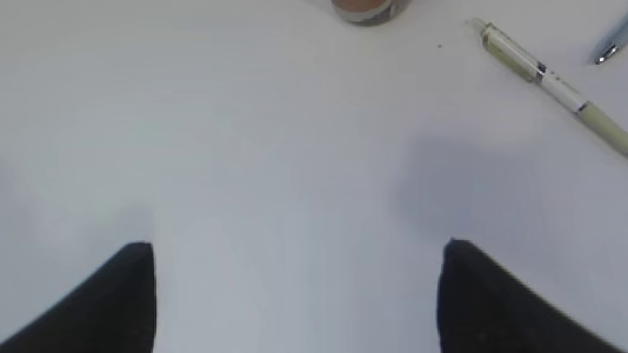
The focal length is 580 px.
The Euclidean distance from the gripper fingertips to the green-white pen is 0.334 m.
